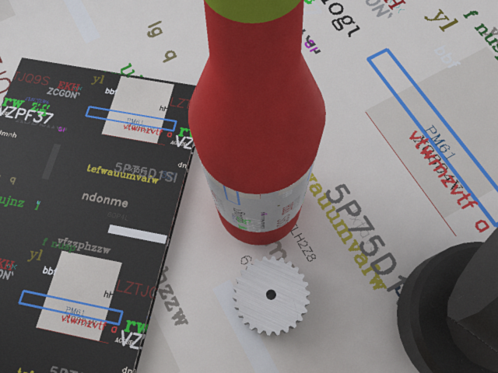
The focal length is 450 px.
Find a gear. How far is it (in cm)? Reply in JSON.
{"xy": [271, 283], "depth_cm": 28.3}
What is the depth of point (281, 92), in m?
0.15
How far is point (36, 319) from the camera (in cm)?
29.3
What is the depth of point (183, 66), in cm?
36.6
